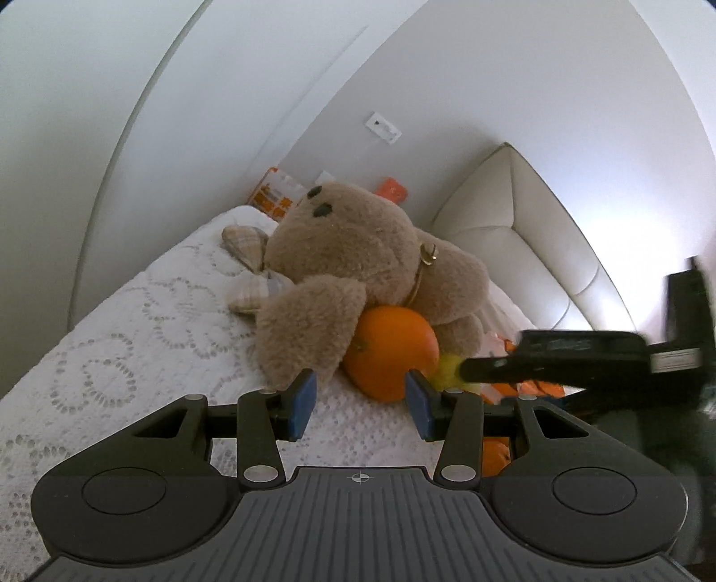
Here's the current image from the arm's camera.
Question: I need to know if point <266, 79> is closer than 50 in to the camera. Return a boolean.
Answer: true

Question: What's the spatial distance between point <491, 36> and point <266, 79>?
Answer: It comes to 50.5 in.

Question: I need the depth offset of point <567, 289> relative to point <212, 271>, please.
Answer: About 54.8 in further away.

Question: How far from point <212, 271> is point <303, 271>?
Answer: Close to 2.6 in.

